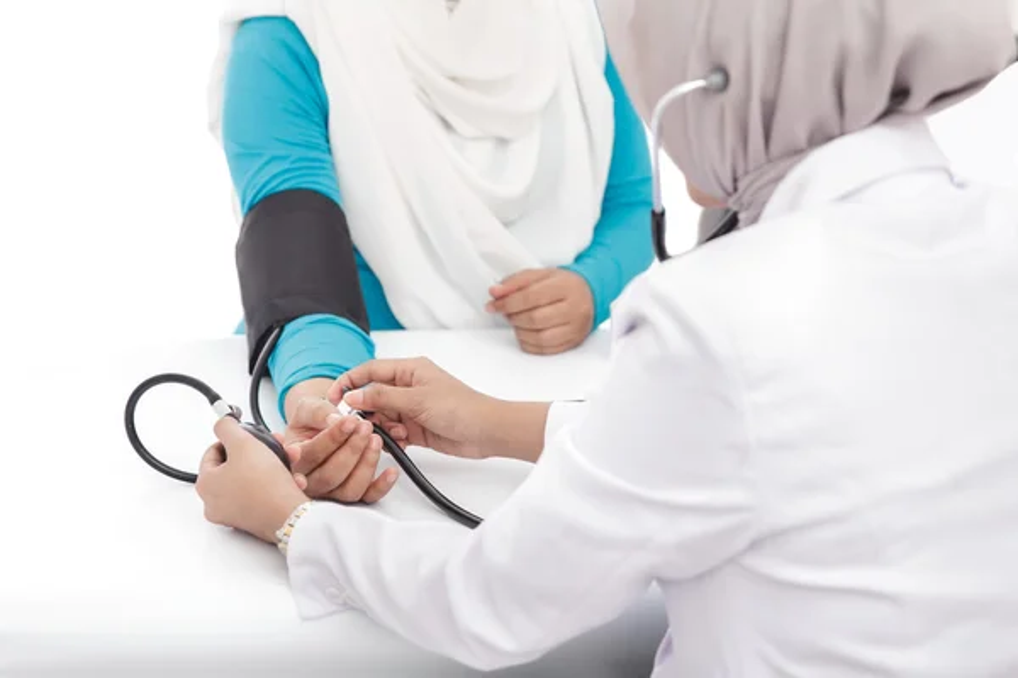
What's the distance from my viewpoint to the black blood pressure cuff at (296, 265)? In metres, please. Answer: 1.46m
